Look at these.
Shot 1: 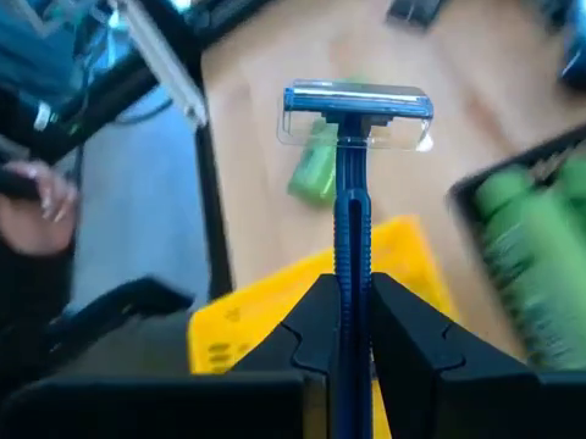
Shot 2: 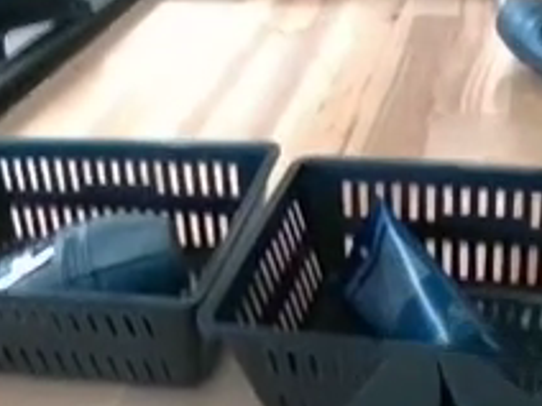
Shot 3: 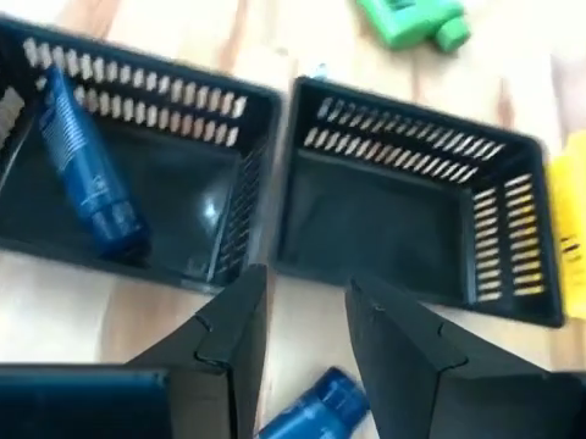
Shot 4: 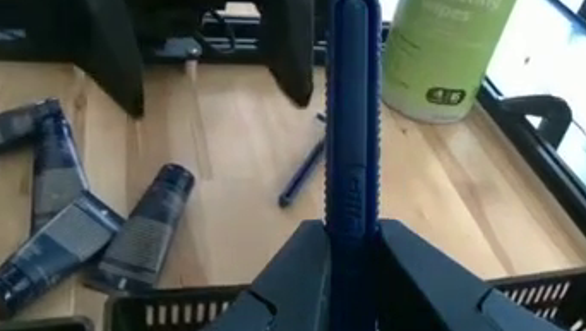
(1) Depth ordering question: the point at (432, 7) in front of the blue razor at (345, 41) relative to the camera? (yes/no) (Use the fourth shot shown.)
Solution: no
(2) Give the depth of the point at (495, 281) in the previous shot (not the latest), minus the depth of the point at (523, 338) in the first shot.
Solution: 9.7cm
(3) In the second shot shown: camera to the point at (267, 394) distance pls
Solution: approximately 28.0cm
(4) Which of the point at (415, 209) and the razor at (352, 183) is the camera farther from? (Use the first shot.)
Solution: the point at (415, 209)
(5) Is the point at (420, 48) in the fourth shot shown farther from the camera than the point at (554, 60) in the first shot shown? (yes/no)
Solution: yes
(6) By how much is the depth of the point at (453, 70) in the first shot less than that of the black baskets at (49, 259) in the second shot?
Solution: 5.6cm
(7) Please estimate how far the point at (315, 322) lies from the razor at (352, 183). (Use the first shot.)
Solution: approximately 4.3cm
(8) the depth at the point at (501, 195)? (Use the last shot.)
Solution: approximately 49.1cm
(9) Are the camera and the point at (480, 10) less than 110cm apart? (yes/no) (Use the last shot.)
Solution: yes
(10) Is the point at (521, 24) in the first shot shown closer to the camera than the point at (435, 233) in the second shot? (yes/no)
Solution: yes
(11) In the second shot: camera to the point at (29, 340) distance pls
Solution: approximately 31.6cm
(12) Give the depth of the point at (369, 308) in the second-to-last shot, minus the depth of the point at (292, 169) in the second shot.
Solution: -25.8cm
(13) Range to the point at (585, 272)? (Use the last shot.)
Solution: approximately 36.1cm
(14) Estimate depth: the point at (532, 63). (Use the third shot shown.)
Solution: approximately 36.6cm
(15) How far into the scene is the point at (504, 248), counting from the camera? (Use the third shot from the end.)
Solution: approximately 33.0cm
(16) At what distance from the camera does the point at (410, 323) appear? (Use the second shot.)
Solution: approximately 29.4cm
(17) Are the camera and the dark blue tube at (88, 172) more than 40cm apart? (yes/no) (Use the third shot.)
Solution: no
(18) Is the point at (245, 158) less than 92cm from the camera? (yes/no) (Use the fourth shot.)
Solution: yes
